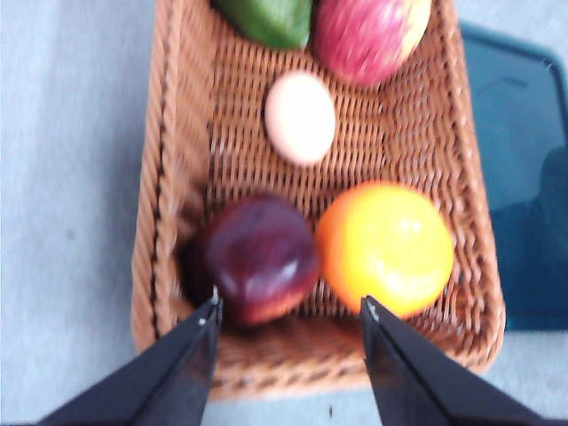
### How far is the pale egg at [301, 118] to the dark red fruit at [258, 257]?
About 9.7 centimetres, straight-line.

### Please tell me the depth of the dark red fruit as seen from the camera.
That's 18.2 centimetres.

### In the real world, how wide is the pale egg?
Just about 4.4 centimetres.

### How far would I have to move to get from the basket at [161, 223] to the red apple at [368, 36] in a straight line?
That's roughly 16.8 centimetres.

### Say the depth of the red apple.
About 24.8 centimetres.

